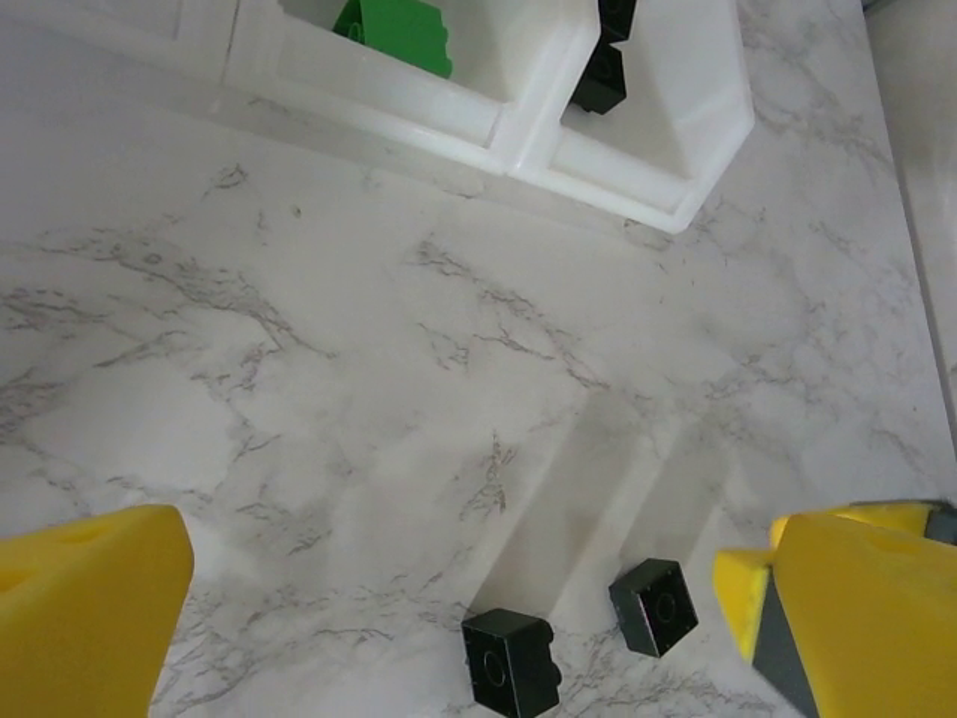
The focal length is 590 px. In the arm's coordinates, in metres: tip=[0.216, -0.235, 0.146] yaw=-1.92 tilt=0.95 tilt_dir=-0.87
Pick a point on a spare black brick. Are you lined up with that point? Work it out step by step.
Spare black brick: pixel (512, 661)
Where the gripper would land if lowered vertically: (261, 523)
Gap right in the image ≈ 0.085 m
Gap up in the image ≈ -0.048 m
Image right, in the arm's axes = (cos(yaw), sin(yaw)) = (cos(-1.92), sin(-1.92)) = (-0.342, -0.940)
Image up, in the arm's axes = (-sin(yaw), cos(yaw)) = (0.940, -0.342)
Move = gap right * image right + gap up * image up = 0.085 * (-0.342, -0.940) + (-0.048) * (0.940, -0.342) = (-0.074, -0.063) m
Goal = tip + move = (0.216, -0.235) + (-0.074, -0.063) = (0.142, -0.298) m
Distance to move = sqrt((-0.074)^2 + (-0.063)^2) = 0.097 m
Lined up (within 0.02 m)? 0.097 >= 0.02, so no
